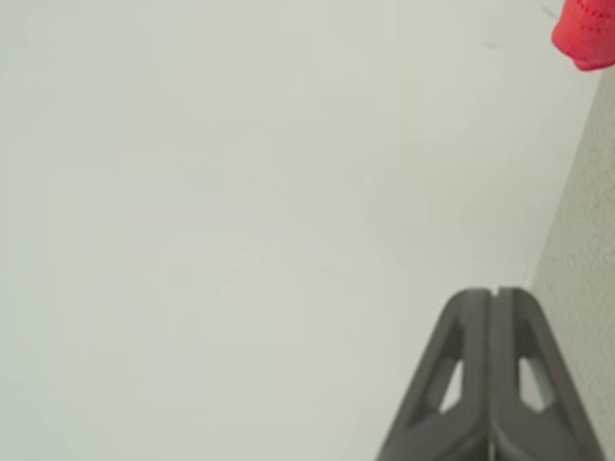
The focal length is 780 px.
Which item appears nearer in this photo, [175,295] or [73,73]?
[73,73]

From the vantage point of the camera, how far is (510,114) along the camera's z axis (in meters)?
0.577

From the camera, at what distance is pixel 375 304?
0.696 metres

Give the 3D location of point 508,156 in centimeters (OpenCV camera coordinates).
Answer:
(15.6, -5.9, 59.7)

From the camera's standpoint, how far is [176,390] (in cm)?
77.2

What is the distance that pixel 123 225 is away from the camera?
0.680m

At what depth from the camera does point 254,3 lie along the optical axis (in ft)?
1.860

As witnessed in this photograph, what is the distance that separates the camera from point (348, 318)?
70.6 centimetres

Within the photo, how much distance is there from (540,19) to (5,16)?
367 mm

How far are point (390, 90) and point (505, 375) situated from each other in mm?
515

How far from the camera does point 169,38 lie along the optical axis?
590 millimetres

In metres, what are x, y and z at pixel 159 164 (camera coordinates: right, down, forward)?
(-0.108, -0.051, 0.647)

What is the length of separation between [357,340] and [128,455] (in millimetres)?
264

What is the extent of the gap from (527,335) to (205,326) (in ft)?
2.134

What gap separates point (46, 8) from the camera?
58.9 centimetres

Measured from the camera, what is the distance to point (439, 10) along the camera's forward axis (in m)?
0.544

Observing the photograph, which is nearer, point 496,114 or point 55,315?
point 496,114

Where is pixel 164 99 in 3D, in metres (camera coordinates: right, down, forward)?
(-0.100, -0.096, 0.617)

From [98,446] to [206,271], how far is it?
24.0cm

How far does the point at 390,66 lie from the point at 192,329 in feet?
0.997
